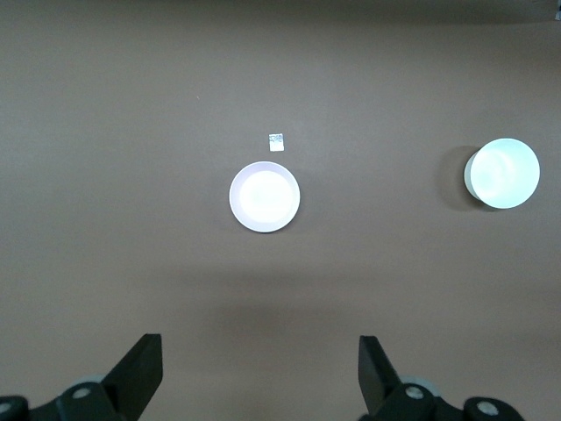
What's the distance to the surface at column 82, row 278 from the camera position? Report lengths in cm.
62.6 centimeters
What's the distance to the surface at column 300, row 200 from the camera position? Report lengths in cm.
61.5 centimeters
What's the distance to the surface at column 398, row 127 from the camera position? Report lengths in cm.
60.9 centimeters
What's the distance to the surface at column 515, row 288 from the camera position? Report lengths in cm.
62.5 centimeters
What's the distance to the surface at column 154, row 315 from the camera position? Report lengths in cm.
62.9 centimeters
